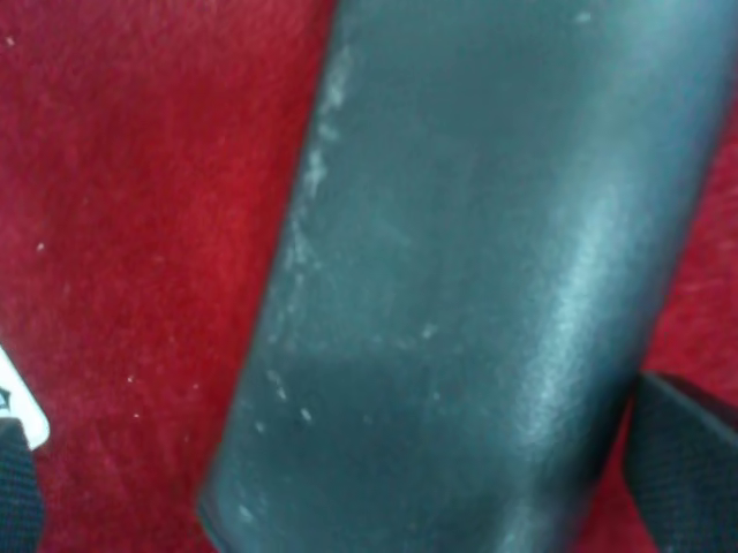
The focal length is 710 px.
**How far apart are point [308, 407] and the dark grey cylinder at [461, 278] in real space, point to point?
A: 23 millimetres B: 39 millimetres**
B

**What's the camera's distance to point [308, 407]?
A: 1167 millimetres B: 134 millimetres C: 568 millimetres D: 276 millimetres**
B

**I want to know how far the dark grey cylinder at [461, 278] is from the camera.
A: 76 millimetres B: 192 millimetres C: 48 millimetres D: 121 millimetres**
D

